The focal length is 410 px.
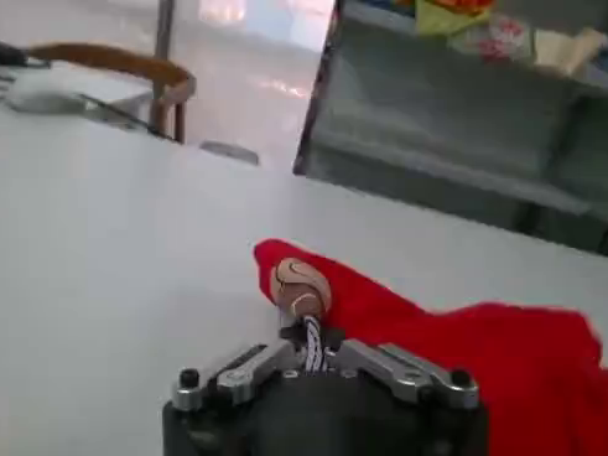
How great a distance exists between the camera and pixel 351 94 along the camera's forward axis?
1.566 m

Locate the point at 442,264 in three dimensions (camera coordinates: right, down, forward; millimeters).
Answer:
(149, 40, 448)

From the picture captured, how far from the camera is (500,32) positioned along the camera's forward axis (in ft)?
3.719

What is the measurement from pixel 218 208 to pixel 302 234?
9.4 cm

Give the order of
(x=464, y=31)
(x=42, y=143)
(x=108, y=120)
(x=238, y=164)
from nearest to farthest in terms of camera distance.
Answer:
1. (x=42, y=143)
2. (x=238, y=164)
3. (x=108, y=120)
4. (x=464, y=31)

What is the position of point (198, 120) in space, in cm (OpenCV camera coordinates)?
(-48.7, -49.3, 186.9)

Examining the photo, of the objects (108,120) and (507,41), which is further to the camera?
(507,41)

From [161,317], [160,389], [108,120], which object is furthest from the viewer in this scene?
[108,120]

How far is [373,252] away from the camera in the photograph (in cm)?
43.2

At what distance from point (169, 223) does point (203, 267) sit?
0.074m

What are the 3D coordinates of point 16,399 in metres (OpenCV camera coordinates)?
(-0.135, 0.080, 0.183)

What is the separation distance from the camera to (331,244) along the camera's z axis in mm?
421

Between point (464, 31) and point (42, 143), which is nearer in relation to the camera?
point (42, 143)

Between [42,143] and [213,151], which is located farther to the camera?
[213,151]

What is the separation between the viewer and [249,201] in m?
0.471

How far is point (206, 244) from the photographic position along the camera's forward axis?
356 mm

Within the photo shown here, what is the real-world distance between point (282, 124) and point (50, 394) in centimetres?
172.6

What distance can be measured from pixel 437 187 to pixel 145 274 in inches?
59.75

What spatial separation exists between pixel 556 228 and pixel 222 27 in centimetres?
151.4

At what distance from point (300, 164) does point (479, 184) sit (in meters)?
0.563

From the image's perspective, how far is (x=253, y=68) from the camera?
176.1 centimetres

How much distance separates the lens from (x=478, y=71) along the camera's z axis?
1505 mm

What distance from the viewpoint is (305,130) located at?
116.7 cm
